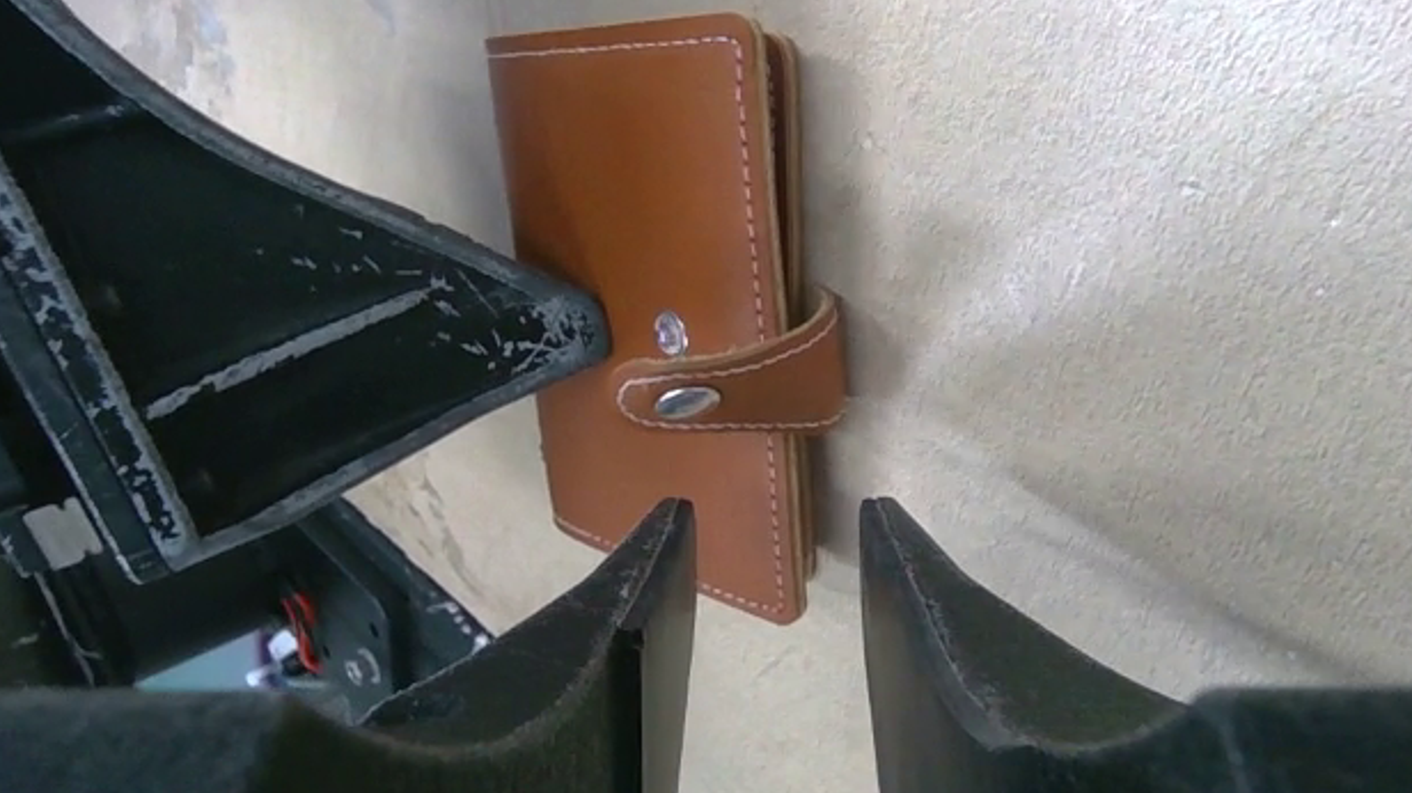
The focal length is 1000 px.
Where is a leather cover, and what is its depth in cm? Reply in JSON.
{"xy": [642, 106], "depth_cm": 16.2}
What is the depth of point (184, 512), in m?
0.145
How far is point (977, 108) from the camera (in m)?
0.143
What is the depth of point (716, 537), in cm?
18.9
